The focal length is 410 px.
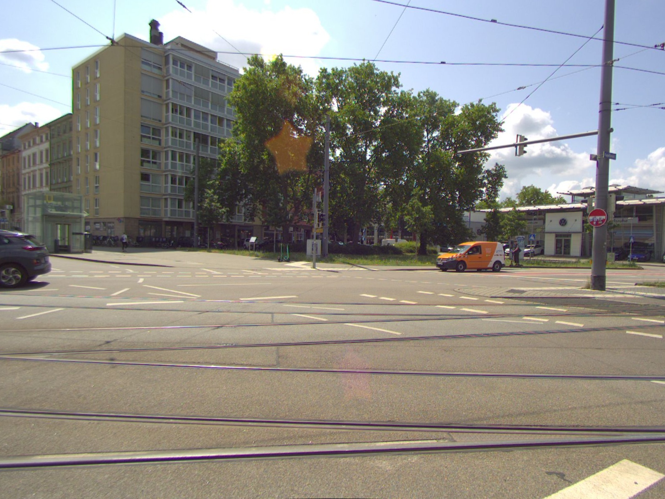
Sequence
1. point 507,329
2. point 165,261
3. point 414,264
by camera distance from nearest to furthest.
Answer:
point 507,329 < point 165,261 < point 414,264

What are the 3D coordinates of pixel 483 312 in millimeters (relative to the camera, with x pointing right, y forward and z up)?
(3301, 8884, -1324)

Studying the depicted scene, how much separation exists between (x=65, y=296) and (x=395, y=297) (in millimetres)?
8355

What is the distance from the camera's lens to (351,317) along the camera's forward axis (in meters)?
8.20

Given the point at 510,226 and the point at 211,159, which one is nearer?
the point at 510,226

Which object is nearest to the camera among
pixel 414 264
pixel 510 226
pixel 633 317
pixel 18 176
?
pixel 633 317

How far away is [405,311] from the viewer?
29.1 ft

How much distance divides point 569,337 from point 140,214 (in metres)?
49.3

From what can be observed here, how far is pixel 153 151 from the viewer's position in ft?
161

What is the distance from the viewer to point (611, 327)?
7429mm

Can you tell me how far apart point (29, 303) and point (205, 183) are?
33524mm

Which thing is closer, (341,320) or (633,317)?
(341,320)

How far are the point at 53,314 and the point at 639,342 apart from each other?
1018cm

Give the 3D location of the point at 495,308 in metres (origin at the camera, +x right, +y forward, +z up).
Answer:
(3.72, 9.28, -1.29)

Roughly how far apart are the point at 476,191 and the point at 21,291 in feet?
134

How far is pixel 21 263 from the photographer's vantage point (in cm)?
1134

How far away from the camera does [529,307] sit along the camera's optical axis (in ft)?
31.5

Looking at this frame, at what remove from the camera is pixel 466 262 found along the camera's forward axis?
2410cm

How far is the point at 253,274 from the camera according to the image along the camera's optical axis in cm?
1810

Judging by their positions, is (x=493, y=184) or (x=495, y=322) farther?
(x=493, y=184)

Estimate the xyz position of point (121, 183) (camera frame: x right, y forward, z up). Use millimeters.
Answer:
(-23614, 46215, 7093)

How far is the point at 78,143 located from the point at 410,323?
59.6 metres

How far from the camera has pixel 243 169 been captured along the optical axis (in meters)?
40.9
